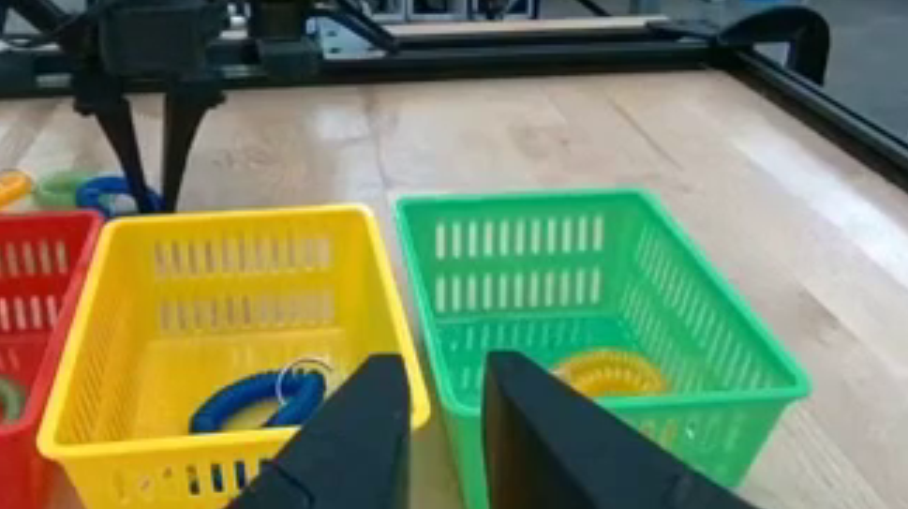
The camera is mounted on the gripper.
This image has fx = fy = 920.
Operator: Straight-line distance, gripper fingertips to the yellow basket at pixel (254, 288)? Answer in a sentence.
Robot: The yellow basket at pixel (254, 288) is 0.284 metres away.
Operator: What's the spacing between the jaw tips and the green basket at pixel (555, 274)? Answer in a sentence.
Robot: I'd put it at 0.299 metres.
